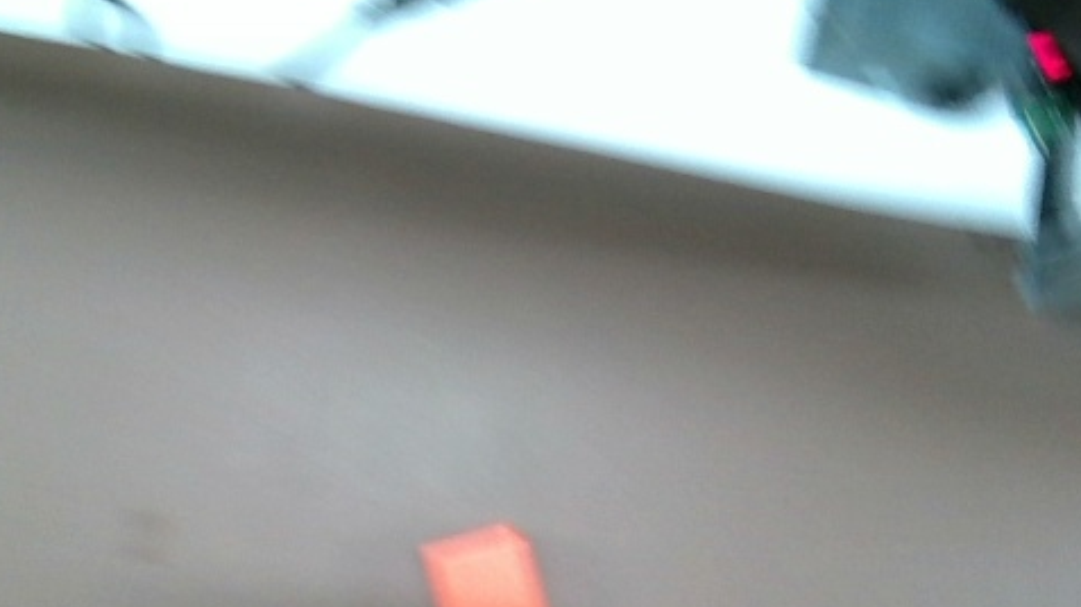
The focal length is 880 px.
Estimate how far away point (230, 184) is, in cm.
51.8
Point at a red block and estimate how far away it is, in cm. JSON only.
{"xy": [490, 599], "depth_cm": 45.7}
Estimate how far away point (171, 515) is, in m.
0.501
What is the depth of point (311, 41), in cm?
47.7
